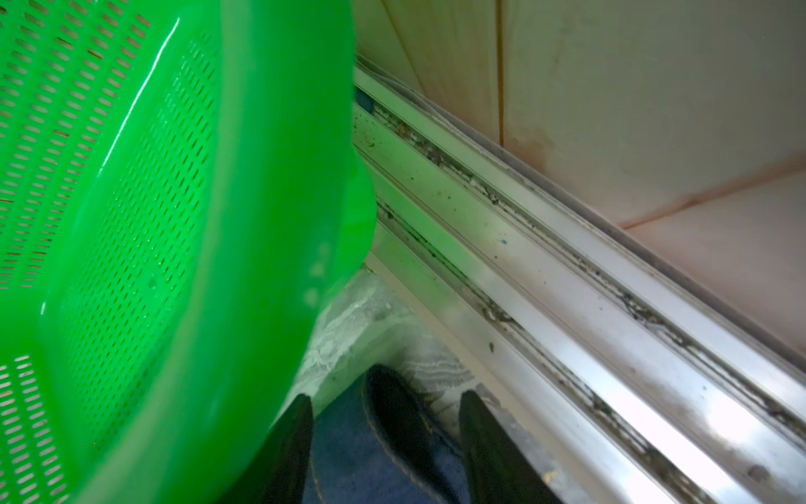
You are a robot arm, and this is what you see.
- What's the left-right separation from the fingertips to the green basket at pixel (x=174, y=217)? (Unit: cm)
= left 14.1
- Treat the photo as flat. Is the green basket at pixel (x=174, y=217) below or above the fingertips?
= above
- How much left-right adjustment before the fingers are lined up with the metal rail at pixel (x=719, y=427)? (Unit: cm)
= right 11.4
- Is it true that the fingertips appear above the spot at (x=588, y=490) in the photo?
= yes
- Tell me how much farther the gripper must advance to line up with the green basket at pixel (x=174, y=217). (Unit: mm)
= 110
